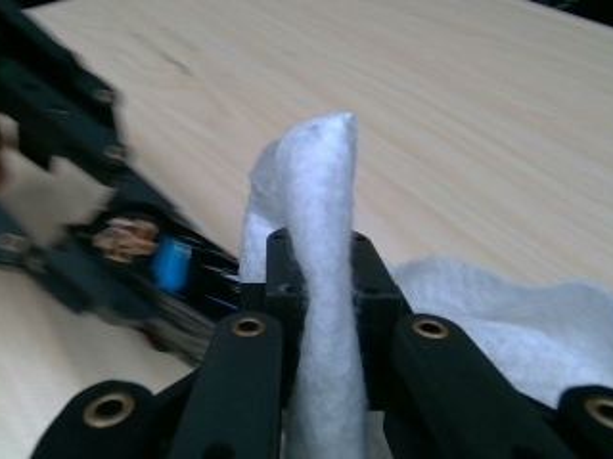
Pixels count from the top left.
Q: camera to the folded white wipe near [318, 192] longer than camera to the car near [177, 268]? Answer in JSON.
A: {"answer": false}
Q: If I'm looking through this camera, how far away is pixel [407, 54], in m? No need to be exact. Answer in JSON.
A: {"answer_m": 0.35}
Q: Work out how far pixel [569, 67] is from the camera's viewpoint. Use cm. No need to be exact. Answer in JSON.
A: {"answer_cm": 34}
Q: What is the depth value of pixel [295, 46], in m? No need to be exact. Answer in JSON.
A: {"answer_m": 0.35}
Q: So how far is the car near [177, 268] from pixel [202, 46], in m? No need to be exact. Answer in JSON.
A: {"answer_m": 0.28}
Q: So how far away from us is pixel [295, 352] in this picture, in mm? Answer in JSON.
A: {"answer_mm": 77}
